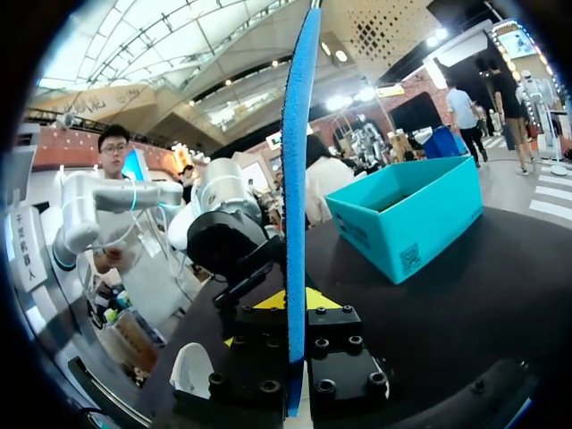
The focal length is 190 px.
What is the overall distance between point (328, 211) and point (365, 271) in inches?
30.70

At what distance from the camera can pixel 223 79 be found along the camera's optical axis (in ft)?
13.748

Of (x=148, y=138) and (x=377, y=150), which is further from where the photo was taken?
(x=148, y=138)

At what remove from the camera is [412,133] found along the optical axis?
4.693m

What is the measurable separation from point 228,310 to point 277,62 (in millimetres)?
6839

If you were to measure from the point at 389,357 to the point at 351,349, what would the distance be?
18.7cm

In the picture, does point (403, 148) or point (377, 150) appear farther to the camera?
point (403, 148)

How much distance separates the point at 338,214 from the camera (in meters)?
0.507

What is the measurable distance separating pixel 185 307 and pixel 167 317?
0.115 meters

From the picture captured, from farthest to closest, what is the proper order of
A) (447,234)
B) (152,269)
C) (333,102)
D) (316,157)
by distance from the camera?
1. (333,102)
2. (316,157)
3. (152,269)
4. (447,234)

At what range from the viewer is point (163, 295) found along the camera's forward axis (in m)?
0.645

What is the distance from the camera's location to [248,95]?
5.327m

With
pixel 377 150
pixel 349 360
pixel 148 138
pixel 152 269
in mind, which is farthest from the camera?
pixel 148 138

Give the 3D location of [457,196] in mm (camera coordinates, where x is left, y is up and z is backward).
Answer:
(-307, 46, -267)

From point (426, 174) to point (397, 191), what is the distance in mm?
182

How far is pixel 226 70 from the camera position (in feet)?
12.741

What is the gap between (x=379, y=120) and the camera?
16.508 ft

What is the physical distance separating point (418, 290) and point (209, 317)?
54.5cm

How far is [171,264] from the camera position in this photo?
2.347 feet

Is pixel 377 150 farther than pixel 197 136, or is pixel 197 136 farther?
pixel 197 136

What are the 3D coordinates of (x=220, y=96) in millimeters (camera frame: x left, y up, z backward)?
(2540, 4017, -4759)

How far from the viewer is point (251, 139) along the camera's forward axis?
6677mm

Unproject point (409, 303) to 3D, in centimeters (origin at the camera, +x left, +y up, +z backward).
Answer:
(-17.3, -13.0, -23.6)
